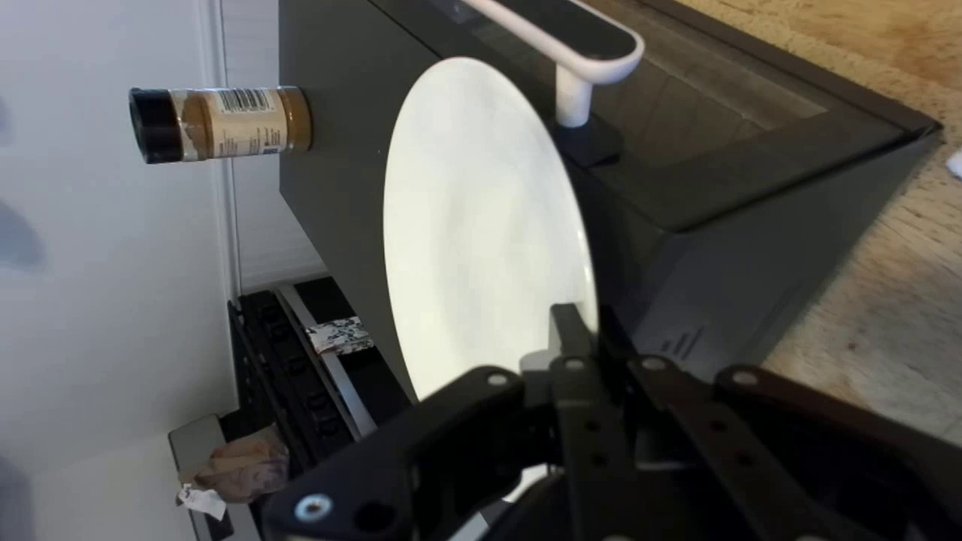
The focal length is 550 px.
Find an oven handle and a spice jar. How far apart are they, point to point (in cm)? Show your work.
Oven handle: at (579, 45), depth ≈ 16.5 cm
Spice jar: at (222, 124), depth ≈ 33.9 cm
Gap in the image plane ≈ 19.1 cm
Depth gap = 33.9 - 16.5 = 17.4 cm
Total distance = √(gap in the image plane² + depth gap²) = √(19.1² + 17.4²) = 25.8 cm
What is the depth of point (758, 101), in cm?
24.1
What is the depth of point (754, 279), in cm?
22.3
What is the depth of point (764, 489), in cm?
8.0
